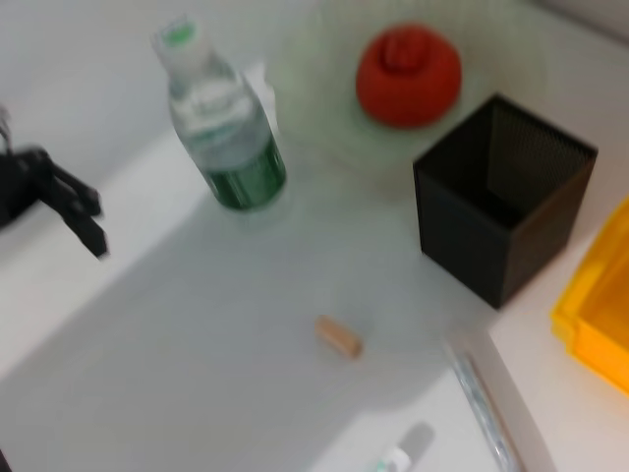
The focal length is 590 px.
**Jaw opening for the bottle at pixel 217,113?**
5.7 cm

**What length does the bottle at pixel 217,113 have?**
14.1 cm

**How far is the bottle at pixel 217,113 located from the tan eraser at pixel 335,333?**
16.1 cm

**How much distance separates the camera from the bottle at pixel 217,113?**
37.7 cm

